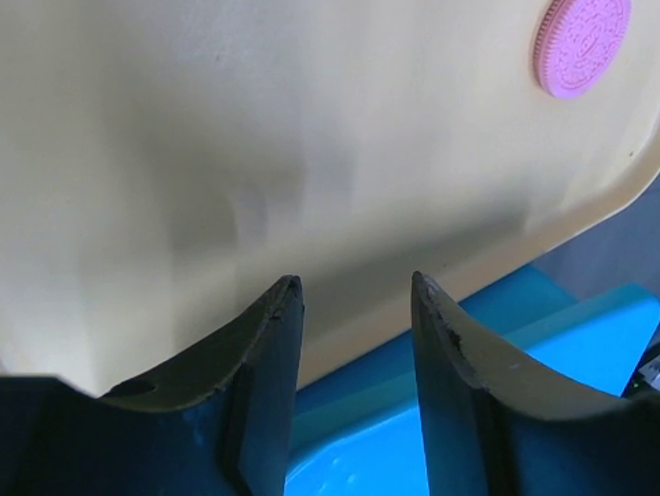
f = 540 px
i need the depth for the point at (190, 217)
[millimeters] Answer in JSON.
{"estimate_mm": 144}
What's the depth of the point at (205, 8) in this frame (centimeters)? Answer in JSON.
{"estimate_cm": 11.4}
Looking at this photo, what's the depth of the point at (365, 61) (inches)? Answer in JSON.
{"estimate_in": 5.7}
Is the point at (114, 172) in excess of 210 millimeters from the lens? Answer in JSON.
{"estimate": false}
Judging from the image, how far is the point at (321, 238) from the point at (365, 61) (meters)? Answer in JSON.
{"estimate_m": 0.059}
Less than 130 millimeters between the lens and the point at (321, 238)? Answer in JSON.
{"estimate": false}
